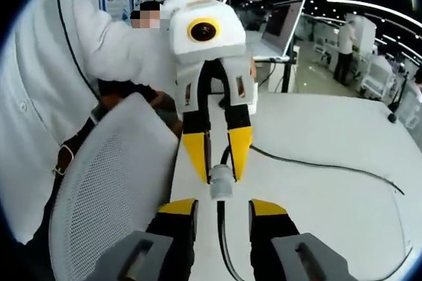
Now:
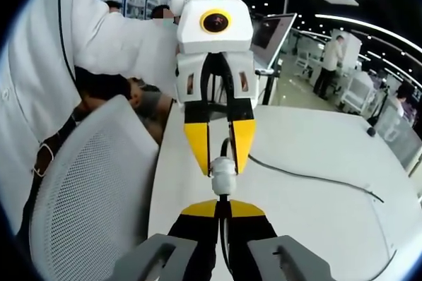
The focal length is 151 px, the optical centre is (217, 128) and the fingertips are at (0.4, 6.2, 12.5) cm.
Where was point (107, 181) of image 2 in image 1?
[127, 175]
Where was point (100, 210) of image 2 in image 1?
[120, 202]
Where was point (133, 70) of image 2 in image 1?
[140, 77]
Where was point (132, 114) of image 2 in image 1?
[150, 111]
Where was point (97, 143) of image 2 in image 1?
[116, 141]
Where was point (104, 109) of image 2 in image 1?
[121, 108]
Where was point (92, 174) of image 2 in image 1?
[112, 170]
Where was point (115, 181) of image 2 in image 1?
[135, 175]
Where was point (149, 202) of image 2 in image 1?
[169, 196]
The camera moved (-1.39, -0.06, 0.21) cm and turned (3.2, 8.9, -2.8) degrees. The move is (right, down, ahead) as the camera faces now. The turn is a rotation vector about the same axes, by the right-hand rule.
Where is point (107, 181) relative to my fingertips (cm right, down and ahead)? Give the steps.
Same point in image 1: (127, 175)
Lens distortion: too large to triangulate
Depth ≈ 19.9 cm
Right of the camera ≈ -19.0 cm
Down from the camera ≈ 9.1 cm
Offset = (right, down, depth) - fingertips = (-19.0, 9.1, 19.9) - (0.4, 6.2, 12.5) = (-19.4, 2.9, 7.4) cm
Between the fingers? no
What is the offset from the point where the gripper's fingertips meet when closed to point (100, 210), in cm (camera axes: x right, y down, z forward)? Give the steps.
Same point in image 1: (120, 202)
Lens distortion: too large to triangulate
Depth ≈ 15.8 cm
Right of the camera ≈ -18.7 cm
Down from the camera ≈ 13.0 cm
Offset = (right, down, depth) - fingertips = (-18.7, 13.0, 15.8) - (0.4, 6.2, 12.5) = (-19.1, 6.8, 3.3) cm
Between the fingers? no
